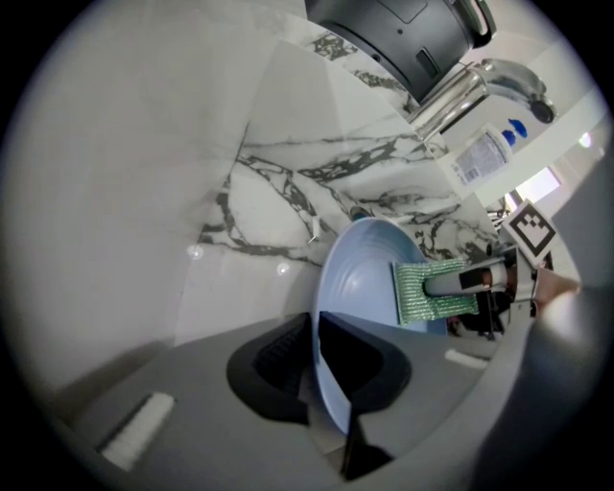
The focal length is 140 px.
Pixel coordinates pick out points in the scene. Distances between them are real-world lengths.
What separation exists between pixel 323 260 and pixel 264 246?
61 mm

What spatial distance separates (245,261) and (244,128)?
138 mm

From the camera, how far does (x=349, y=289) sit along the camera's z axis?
5.44 inches

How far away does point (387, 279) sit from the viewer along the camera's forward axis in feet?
0.550

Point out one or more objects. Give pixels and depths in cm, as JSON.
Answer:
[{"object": "green scrubber", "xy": [422, 296], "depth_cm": 15.8}]

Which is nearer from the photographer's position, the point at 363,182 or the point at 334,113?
the point at 334,113

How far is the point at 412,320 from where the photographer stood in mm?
152

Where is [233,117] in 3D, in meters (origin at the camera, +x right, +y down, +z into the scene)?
(-0.074, -0.123, 0.104)

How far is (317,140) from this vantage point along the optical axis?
0.144 m

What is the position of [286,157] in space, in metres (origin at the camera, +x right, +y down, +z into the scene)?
(-0.029, -0.108, 0.164)

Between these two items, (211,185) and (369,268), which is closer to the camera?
(211,185)

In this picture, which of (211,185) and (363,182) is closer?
(211,185)

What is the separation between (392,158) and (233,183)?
0.192m

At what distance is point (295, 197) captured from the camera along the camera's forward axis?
16.4 cm

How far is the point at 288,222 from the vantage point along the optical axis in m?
0.143

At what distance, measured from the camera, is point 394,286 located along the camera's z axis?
17.1cm

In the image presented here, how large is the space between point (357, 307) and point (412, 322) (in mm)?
98

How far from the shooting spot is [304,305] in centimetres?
11.7
